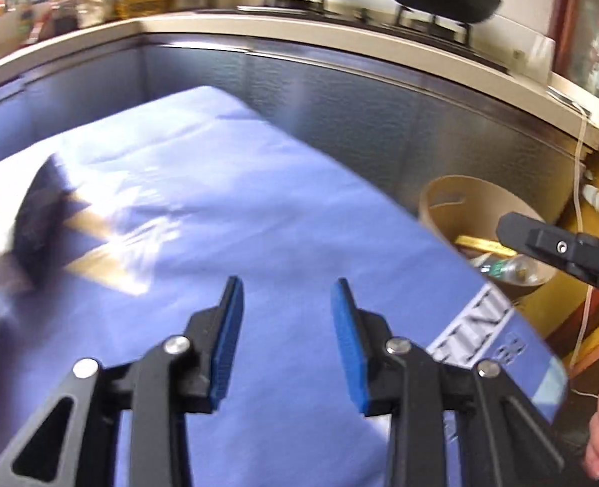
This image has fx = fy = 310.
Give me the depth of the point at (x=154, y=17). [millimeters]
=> Depth: 624 millimeters.
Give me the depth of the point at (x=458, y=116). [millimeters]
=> Depth: 469 millimeters.
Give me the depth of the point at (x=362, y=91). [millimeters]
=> Depth: 525 millimeters.
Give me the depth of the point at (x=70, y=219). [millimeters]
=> Depth: 211 millimeters.
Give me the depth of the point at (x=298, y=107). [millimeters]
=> Depth: 606 millimeters.
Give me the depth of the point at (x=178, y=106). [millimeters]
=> Depth: 367 millimeters.
